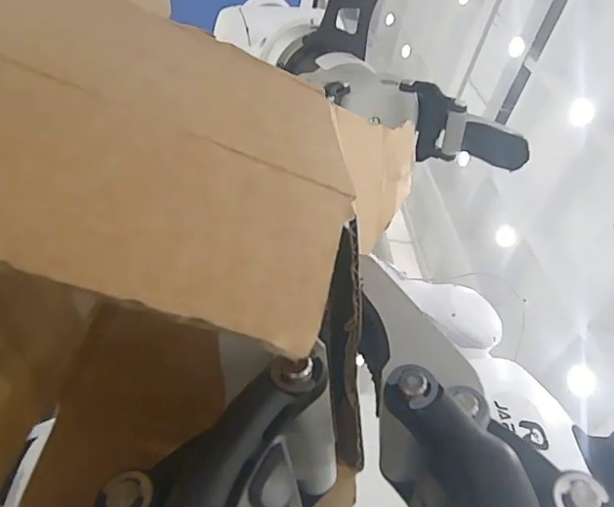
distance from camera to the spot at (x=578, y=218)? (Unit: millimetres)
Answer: 4833
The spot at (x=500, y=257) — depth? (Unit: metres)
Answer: 5.64
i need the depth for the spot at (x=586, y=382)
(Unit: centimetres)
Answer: 454
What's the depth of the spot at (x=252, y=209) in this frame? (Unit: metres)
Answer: 0.08
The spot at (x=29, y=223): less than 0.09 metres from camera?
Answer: Yes.
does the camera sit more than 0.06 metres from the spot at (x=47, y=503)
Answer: Yes.
